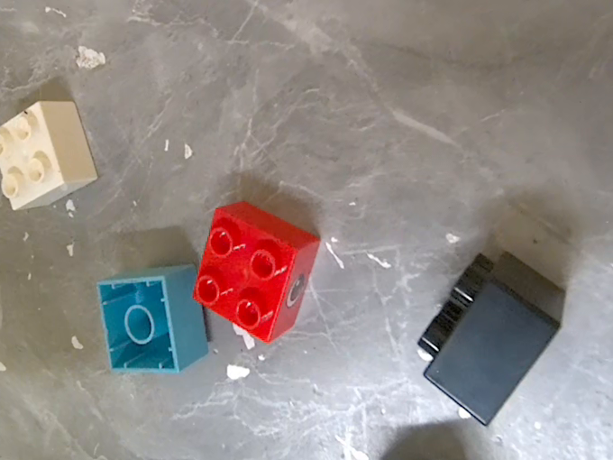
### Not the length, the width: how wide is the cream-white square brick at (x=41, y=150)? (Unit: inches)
1.4 inches

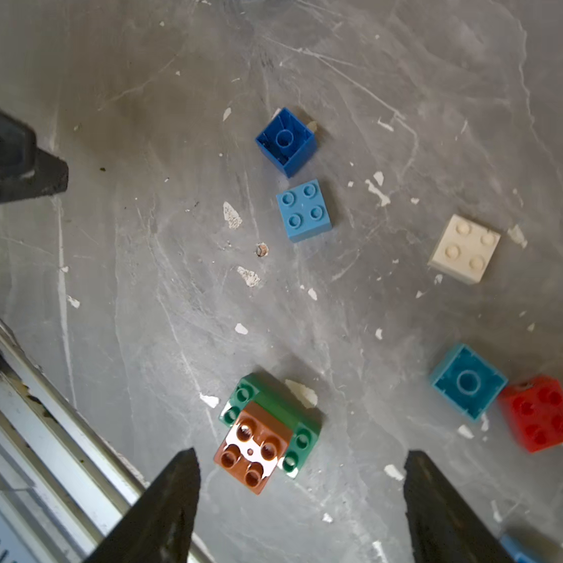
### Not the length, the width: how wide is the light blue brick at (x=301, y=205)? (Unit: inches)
1.2 inches

